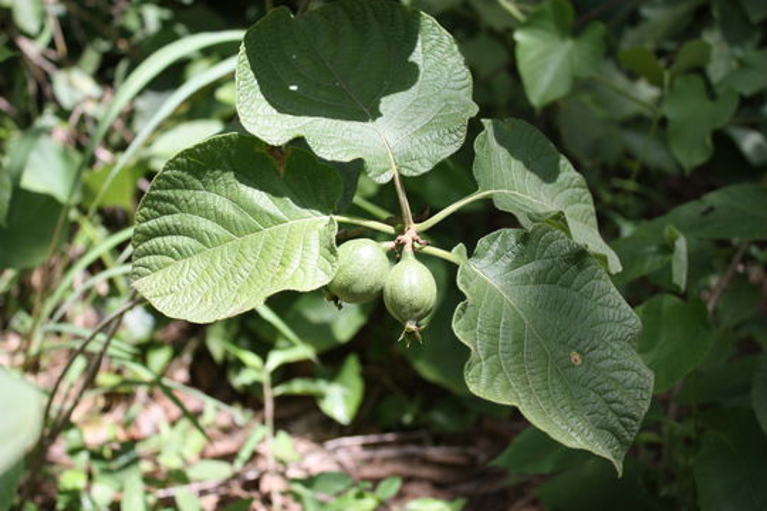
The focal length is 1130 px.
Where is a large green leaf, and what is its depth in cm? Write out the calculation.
Position in the image: (553, 338)
Edges: (485, 239), (627, 449)
Size in pixels = √((627 - 485)² + (449 - 239)²) = 254 px
Actual size ≈ 10.4 cm
Distance from the camera = focal length × actual size / size in pixels = 1130 × 10.4 / 254 = 46.3 cm
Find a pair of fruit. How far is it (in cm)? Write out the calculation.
Position in the image: (385, 280)
Edges: (338, 259), (433, 305)
Size in pixels = √((433 - 338)² + (305 - 259)²) = 106 px
Actual size ≈ 4.1 cm
Distance from the camera = focal length × actual size / size in pixels = 1130 × 4.1 / 106 = 43.7 cm
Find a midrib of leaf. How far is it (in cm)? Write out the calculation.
Position in the image: (544, 347)
Edges: (469, 261), (608, 453)
Size in pixels = √((608 - 469)² + (453 - 261)²) = 237 px
Actual size ≈ 9.7 cm
Distance from the camera = focal length × actual size / size in pixels = 1130 × 9.7 / 237 = 46.2 cm
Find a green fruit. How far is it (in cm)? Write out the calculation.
Position in the image: (409, 291)
Edges: (409, 250), (411, 331)
Size in pixels = √((411 - 409)² + (331 - 250)²) = 81 px
Actual size ≈ 3.1 cm
Distance from the camera = focal length × actual size / size in pixels = 1130 × 3.1 / 81 = 43.2 cm
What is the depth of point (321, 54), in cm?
48.6
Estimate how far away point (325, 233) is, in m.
0.456
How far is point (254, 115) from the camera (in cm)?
46.5
